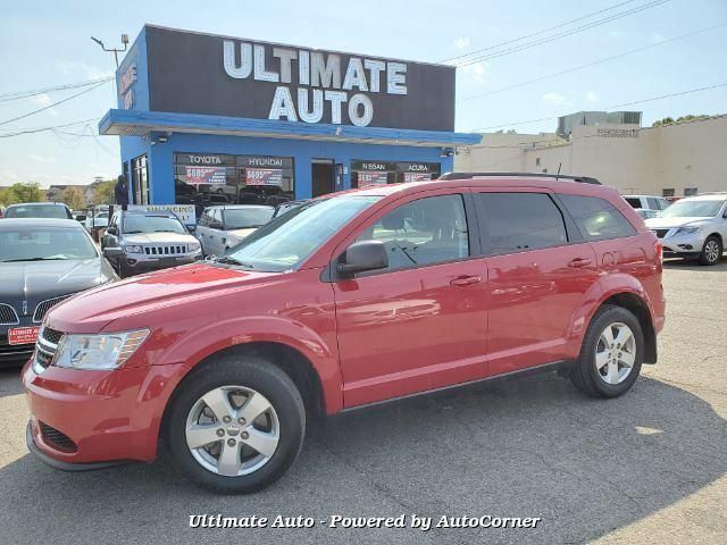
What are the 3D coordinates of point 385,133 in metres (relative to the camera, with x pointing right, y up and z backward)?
(0.74, 4.63, -18.83)

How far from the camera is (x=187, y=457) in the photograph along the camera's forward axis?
304 centimetres

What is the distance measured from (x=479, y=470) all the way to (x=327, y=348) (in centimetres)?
118

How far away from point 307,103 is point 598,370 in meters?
16.4

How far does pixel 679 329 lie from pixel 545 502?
484cm

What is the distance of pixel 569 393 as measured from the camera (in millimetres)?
4730

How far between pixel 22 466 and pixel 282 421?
5.81ft

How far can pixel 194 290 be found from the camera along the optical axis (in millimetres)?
3229

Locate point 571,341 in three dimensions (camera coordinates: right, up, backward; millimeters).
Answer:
(1578, -520, -4285)

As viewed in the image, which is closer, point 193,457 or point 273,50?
point 193,457

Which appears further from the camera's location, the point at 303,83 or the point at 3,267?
the point at 303,83

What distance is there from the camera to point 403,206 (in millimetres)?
3766

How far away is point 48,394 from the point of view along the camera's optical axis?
2945 millimetres

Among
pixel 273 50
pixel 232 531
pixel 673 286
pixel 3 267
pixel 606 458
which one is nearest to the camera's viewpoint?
pixel 232 531

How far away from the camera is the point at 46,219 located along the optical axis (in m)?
7.62

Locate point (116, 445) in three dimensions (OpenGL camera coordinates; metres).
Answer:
(-1.26, -0.88, -2.88)

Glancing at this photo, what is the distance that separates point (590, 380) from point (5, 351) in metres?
5.16

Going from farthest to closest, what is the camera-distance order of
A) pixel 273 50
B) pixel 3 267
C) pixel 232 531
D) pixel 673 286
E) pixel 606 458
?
pixel 273 50
pixel 673 286
pixel 3 267
pixel 606 458
pixel 232 531

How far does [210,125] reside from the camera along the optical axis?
15.8 metres

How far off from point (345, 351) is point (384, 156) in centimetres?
1780

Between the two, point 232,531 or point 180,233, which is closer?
point 232,531

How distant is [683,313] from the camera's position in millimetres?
7797

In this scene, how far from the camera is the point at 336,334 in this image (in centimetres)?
331
